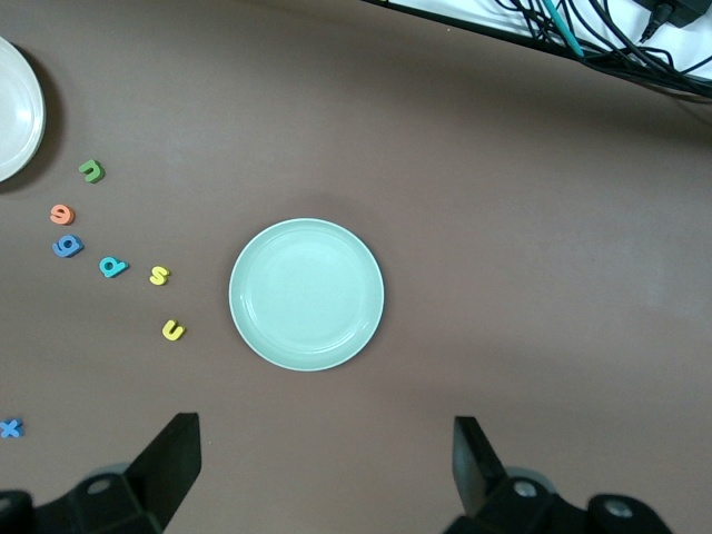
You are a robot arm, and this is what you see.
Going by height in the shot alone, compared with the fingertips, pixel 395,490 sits lower.
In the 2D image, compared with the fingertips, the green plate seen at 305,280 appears higher.
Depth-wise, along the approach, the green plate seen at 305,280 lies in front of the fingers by 410 mm.
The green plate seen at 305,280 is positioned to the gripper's left.
